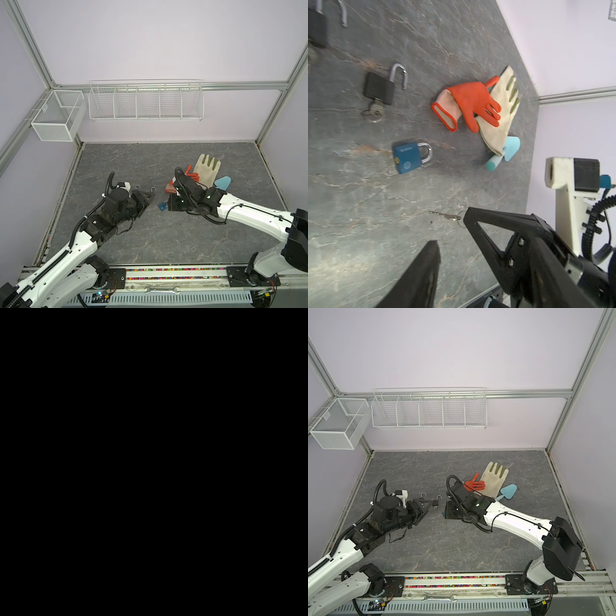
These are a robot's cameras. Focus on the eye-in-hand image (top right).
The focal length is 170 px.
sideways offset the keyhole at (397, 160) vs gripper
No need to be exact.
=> left 117 mm
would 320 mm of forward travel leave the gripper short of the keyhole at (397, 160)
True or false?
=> false
